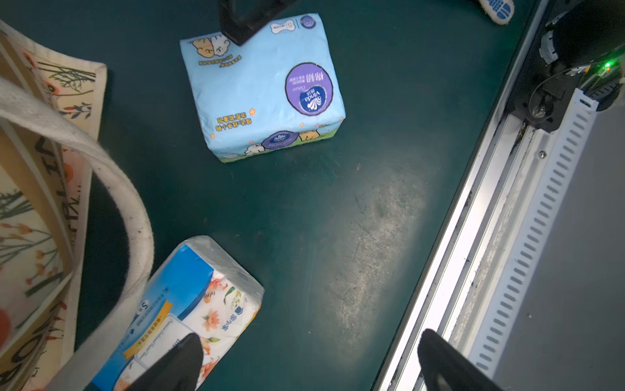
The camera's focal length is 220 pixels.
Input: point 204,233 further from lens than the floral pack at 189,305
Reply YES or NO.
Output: YES
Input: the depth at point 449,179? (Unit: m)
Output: 0.277 m
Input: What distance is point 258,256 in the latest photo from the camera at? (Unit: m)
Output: 0.251 m
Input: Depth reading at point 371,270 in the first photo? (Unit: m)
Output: 0.264 m
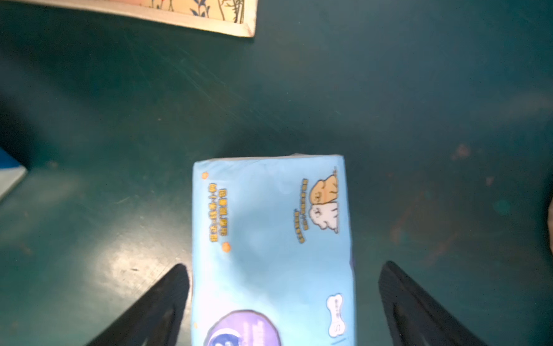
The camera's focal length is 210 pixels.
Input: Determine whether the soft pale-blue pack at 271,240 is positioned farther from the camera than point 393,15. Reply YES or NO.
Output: NO
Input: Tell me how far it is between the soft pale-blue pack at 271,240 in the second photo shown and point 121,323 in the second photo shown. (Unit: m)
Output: 0.069 m
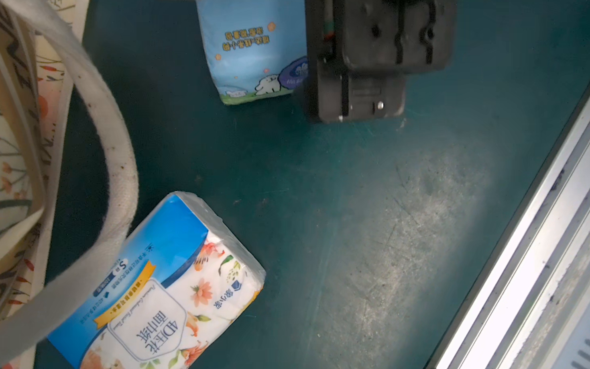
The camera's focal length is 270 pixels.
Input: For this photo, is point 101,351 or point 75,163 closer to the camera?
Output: point 101,351
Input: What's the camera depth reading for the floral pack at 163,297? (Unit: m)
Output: 0.158 m
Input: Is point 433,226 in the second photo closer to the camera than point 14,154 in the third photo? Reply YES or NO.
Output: NO
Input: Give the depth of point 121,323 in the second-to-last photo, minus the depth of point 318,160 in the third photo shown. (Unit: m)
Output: -0.172 m
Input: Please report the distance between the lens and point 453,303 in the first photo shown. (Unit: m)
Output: 0.273 m
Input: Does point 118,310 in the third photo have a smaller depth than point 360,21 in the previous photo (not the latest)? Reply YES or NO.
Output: YES
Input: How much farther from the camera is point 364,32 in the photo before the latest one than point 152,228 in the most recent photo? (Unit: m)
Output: 0.039 m
